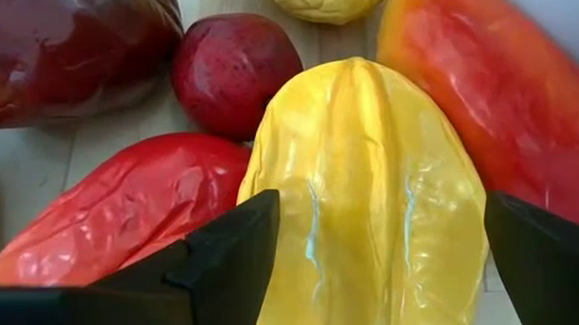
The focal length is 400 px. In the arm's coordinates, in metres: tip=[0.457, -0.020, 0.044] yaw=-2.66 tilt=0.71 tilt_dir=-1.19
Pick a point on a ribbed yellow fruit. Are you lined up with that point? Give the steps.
Ribbed yellow fruit: at (364, 204)
Going straight down, the gripper lands at: (384, 206)
Offset right in the picture ≈ -0.006 m
Offset up in the picture ≈ 0.000 m
Picture right, in the arm's axes = (cos(yaw), sin(yaw)) = (cos(-2.66), sin(-2.66)) = (-0.886, -0.463)
Picture up, in the arm's axes = (-sin(yaw), cos(yaw)) = (0.463, -0.886)
Move = offset right × picture right + offset up × picture up = -0.006 × (-0.886, -0.463) + 0.000 × (0.463, -0.886) = (0.005, 0.003) m
Target = tip + move = (0.457, -0.020) + (0.005, 0.003) = (0.462, -0.017) m
Distance to move = √(0.005² + 0.003²) = 0.006 m
Lined up (within 0.02 m)? 0.006 < 0.02, so yes
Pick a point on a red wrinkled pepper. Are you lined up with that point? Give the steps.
Red wrinkled pepper: at (111, 210)
Going straight down, the gripper lands at: (384, 206)
Offset right in the picture ≈ -0.075 m
Offset up in the picture ≈ 0.000 m
Picture right, in the arm's axes = (cos(yaw), sin(yaw)) = (cos(-2.66), sin(-2.66)) = (-0.886, -0.463)
Picture up, in the arm's axes = (-sin(yaw), cos(yaw)) = (0.463, -0.886)
Move = offset right × picture right + offset up × picture up = -0.075 × (-0.886, -0.463) + 0.000 × (0.463, -0.886) = (0.066, 0.035) m
Target = tip + move = (0.457, -0.020) + (0.066, 0.035) = (0.523, 0.015) m
Distance to move = √(0.066² + 0.035²) = 0.075 m
Lined up (within 0.02 m)? 0.075 ≥ 0.02, so no
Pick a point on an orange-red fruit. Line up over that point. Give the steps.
Orange-red fruit: at (501, 87)
Going straight down, the gripper lands at: (384, 206)
Offset right in the picture ≈ 0.040 m
Offset up in the picture ≈ 0.040 m
Picture right, in the arm's axes = (cos(yaw), sin(yaw)) = (cos(-2.66), sin(-2.66)) = (-0.886, -0.463)
Picture up, in the arm's axes = (-sin(yaw), cos(yaw)) = (0.463, -0.886)
Move = offset right × picture right + offset up × picture up = 0.040 × (-0.886, -0.463) + 0.040 × (0.463, -0.886) = (-0.017, -0.054) m
Target = tip + move = (0.457, -0.020) + (-0.017, -0.054) = (0.440, -0.074) m
Distance to move = √((-0.017)² + (-0.054)²) = 0.057 m
Lined up before the move (within 0.02 m)? 0.057 ≥ 0.02, so no
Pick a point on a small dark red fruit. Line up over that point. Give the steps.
Small dark red fruit: at (233, 69)
Going straight down, the gripper lands at: (384, 206)
Offset right in the picture ≈ -0.046 m
Offset up in the picture ≈ 0.046 m
Picture right, in the arm's axes = (cos(yaw), sin(yaw)) = (cos(-2.66), sin(-2.66)) = (-0.886, -0.463)
Picture up, in the arm's axes = (-sin(yaw), cos(yaw)) = (0.463, -0.886)
Move = offset right × picture right + offset up × picture up = -0.046 × (-0.886, -0.463) + 0.046 × (0.463, -0.886) = (0.062, -0.019) m
Target = tip + move = (0.457, -0.020) + (0.062, -0.019) = (0.519, -0.039) m
Distance to move = √(0.062² + (-0.019)²) = 0.065 m
Lined up before the move (within 0.02 m)? 0.065 ≥ 0.02, so no
